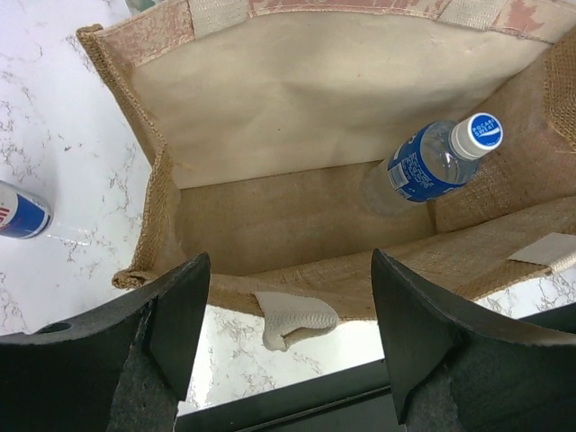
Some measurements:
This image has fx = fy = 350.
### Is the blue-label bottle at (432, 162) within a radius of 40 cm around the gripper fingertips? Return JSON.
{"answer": true}

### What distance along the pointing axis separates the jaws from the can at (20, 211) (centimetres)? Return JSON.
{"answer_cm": 14.1}

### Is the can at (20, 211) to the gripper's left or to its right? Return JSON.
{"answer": "left"}

